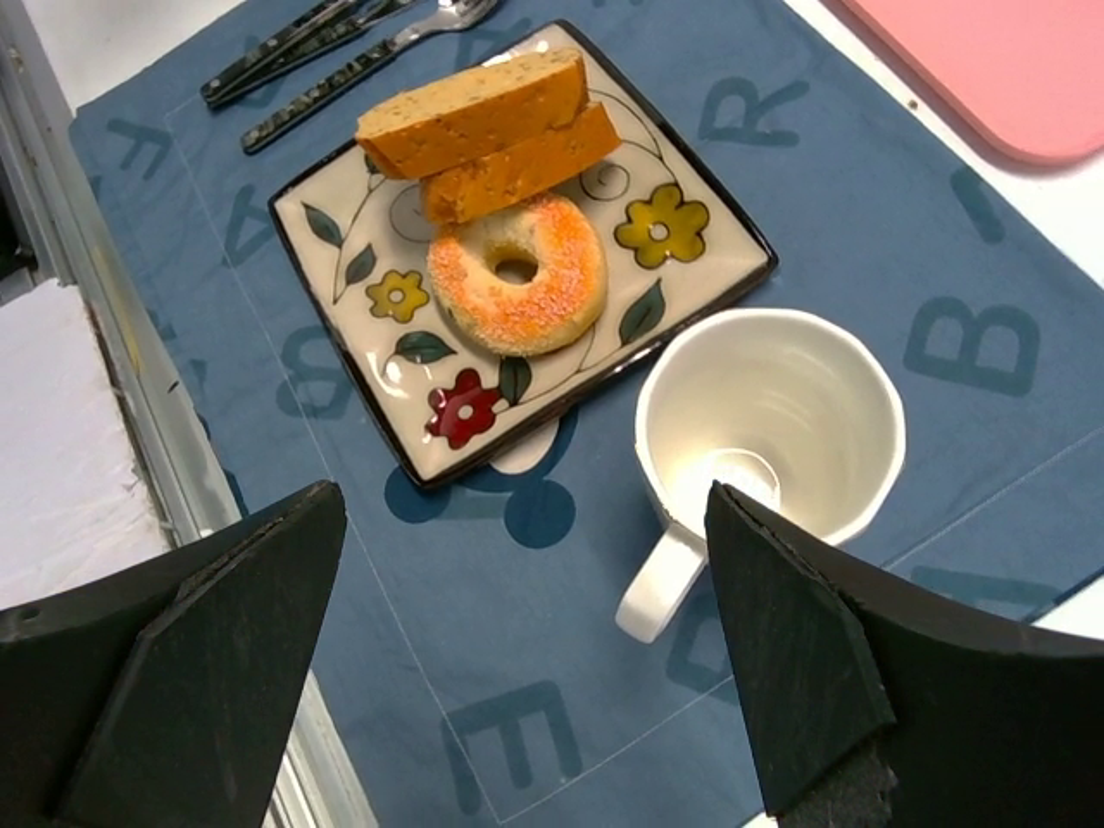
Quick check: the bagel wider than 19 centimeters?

Nope

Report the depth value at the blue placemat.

About 30.6 centimeters

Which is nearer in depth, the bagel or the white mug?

The white mug

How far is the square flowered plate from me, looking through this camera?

About 34.2 centimeters

